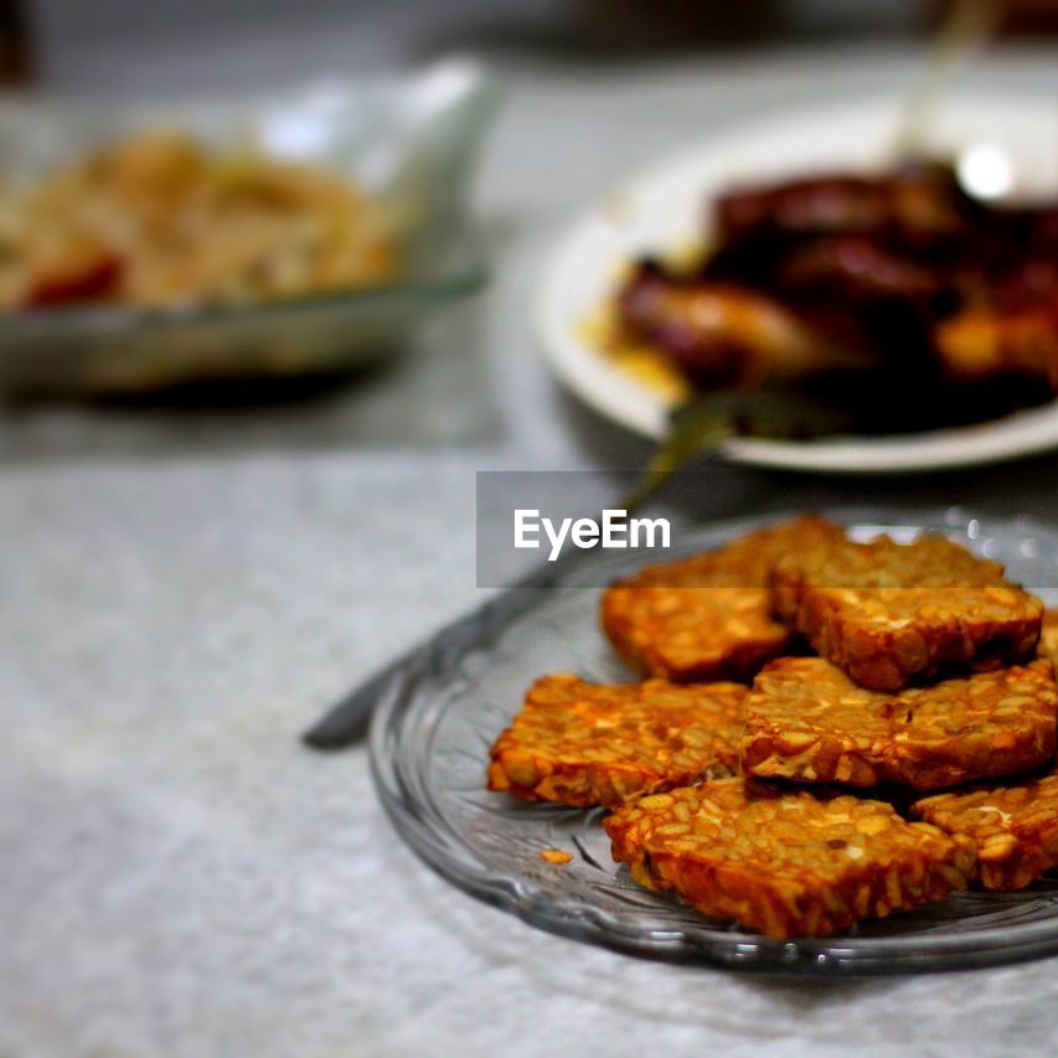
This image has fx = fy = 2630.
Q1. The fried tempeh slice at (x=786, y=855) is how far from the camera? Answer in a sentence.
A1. It's 0.507 meters away.

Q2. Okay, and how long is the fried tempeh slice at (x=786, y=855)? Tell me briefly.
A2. Around 0.070 meters, longest side.

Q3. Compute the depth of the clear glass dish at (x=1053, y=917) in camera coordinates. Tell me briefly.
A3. Roughly 0.510 meters.

